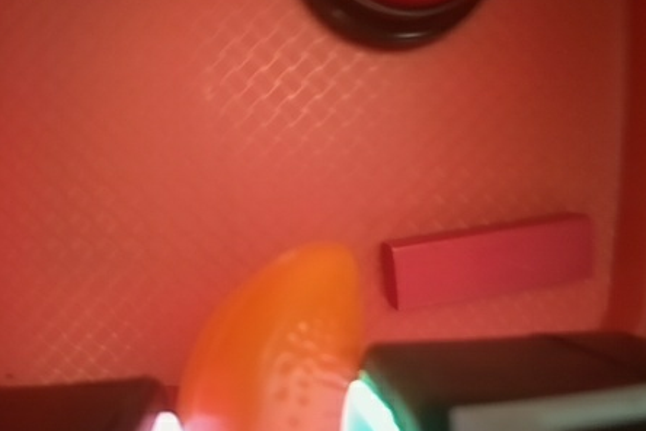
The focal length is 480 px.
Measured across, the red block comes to 3.0 cm.
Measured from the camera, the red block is 20.2 cm away.
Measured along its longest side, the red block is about 9.3 cm.
